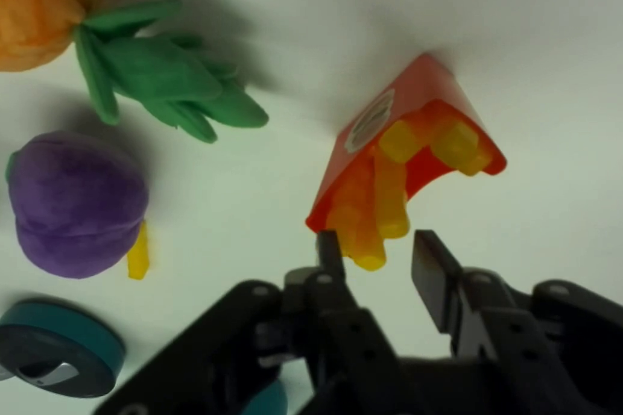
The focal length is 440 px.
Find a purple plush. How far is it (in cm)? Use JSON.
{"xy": [78, 187], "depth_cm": 21.2}
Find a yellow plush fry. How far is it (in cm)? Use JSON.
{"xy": [137, 266], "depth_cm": 30.2}
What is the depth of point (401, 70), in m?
0.198
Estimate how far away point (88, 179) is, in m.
0.215
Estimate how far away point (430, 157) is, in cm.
16.6
